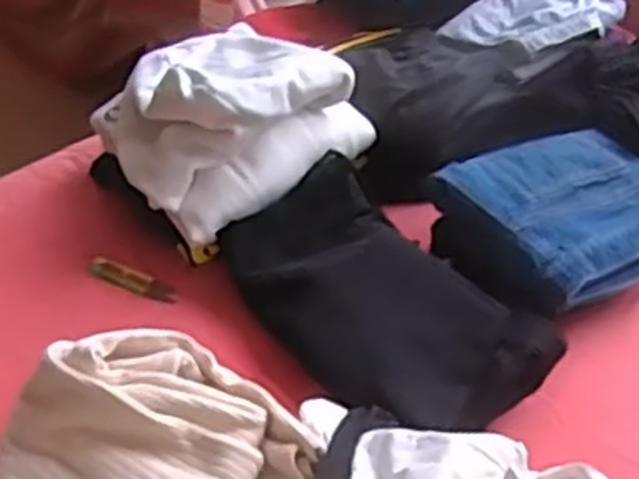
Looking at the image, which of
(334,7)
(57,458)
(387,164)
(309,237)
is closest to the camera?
(57,458)

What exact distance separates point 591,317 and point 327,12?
2.400ft

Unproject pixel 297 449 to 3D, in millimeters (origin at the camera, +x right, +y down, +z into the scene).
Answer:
(-20, 186, 863)

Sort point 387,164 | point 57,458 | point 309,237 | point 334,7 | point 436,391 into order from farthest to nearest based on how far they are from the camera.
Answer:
1. point 334,7
2. point 387,164
3. point 309,237
4. point 436,391
5. point 57,458

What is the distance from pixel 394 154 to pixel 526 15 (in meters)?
0.285

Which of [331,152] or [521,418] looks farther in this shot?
[331,152]

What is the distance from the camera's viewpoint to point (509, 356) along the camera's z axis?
97.3cm

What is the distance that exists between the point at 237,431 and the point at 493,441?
226 millimetres

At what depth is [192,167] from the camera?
42.82 inches

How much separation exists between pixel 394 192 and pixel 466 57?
0.203 metres

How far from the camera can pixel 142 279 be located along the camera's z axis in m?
1.143

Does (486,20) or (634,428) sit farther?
(486,20)

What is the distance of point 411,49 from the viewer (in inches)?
51.67

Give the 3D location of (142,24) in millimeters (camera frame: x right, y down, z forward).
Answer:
(-361, -439, 1923)

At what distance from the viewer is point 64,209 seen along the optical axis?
1.224 meters

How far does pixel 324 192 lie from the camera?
1127 mm

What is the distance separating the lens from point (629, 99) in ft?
3.982

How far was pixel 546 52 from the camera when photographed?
1273mm

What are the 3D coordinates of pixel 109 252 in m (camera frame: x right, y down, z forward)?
(-0.260, 0.016, 1.174)

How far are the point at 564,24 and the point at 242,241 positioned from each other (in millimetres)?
538

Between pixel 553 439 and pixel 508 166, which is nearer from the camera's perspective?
pixel 553 439

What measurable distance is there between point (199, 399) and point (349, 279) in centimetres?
21.9

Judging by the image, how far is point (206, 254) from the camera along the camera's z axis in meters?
1.137
